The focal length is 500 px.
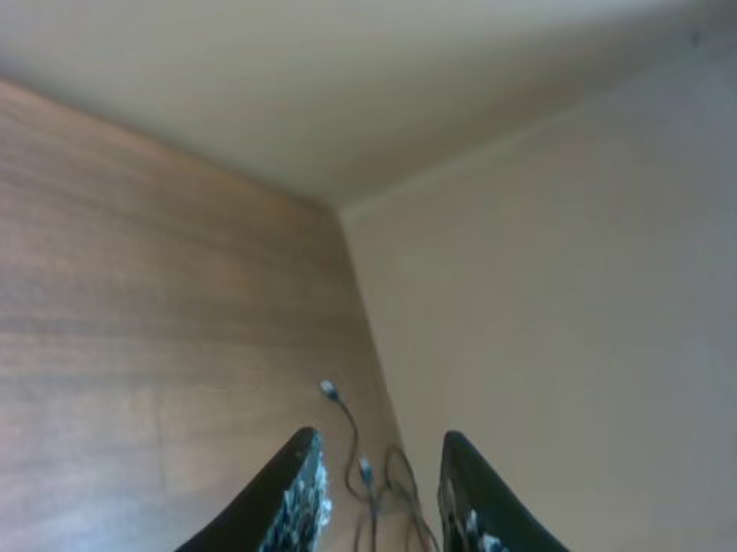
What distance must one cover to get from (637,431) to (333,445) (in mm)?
434

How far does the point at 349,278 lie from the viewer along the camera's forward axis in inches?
35.49

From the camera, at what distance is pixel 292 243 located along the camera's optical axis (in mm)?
778

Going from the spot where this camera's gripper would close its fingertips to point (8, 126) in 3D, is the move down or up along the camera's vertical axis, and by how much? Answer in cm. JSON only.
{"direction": "up", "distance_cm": 16.4}

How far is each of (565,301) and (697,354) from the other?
0.190 metres

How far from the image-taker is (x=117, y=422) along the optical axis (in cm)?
42.8

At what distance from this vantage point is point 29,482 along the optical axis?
0.357m

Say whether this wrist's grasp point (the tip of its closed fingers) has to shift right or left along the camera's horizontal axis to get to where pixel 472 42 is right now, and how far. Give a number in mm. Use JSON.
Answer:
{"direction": "right", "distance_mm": 121}

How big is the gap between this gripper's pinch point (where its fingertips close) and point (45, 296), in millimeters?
417

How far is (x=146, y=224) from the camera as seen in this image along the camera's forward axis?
535mm

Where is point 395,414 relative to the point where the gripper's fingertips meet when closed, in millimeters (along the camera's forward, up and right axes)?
(770, -208, 44)

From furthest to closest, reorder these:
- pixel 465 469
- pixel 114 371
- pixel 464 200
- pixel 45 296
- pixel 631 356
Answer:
1. pixel 464 200
2. pixel 631 356
3. pixel 114 371
4. pixel 45 296
5. pixel 465 469

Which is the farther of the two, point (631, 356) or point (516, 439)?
point (516, 439)

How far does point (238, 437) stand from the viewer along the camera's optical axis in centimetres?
53.8

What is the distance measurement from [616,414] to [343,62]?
0.611 metres

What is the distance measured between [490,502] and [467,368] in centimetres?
77.9

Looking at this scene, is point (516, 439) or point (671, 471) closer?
point (671, 471)

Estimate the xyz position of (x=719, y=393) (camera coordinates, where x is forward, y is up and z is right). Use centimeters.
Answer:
(65.5, -16.0, 47.9)

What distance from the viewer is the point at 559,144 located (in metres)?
0.782

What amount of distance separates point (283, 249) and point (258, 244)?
0.184 ft

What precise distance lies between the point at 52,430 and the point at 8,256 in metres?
0.141

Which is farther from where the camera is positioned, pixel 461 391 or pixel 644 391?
pixel 461 391

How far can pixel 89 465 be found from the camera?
1.297 ft

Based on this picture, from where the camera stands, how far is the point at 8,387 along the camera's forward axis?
0.366m

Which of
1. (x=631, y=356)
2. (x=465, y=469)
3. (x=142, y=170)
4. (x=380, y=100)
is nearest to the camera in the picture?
(x=465, y=469)

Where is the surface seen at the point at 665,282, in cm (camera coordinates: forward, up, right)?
(69.7, -1.0, 42.8)

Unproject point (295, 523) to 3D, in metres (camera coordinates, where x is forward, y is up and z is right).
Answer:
(0.071, -0.035, -0.010)
